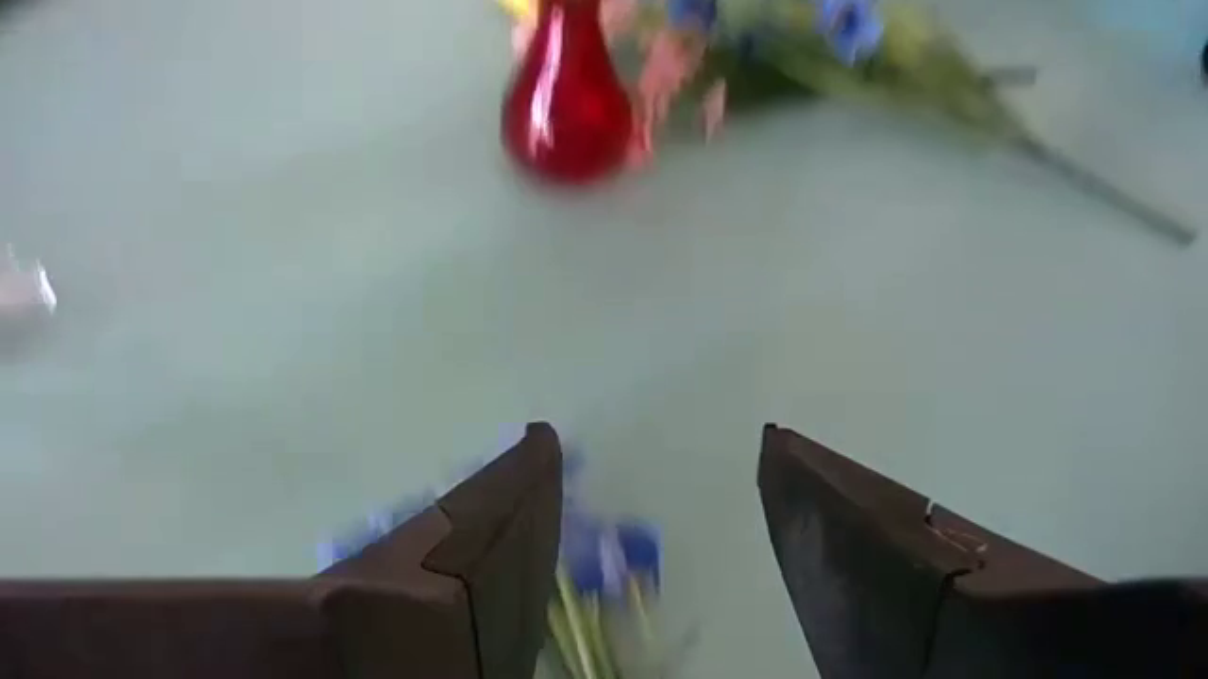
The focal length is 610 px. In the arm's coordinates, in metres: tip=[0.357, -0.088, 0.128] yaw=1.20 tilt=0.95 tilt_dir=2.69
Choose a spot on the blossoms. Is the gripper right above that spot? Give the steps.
Blossoms: pixel (608, 559)
Where the gripper would land: (595, 601)
Gap right in the picture ≈ 0.006 m
Gap up in the picture ≈ 0.016 m
Picture right, in the arm's axes = (cos(yaw), sin(yaw)) = (cos(1.20), sin(1.20)) = (0.362, 0.932)
Picture up, in the arm's axes = (-sin(yaw), cos(yaw)) = (-0.932, 0.362)
Move = gap right · picture right + gap up · picture up = 0.006 · (0.362, 0.932) + 0.016 · (-0.932, 0.362) = (-0.013, 0.011) m
Target = tip + move = (0.357, -0.088) + (-0.013, 0.011) = (0.344, -0.077) m
Length of the move = √((-0.013)² + 0.011²) = 0.017 m
Lined up (within 0.02 m)? 0.017 < 0.02, so yes
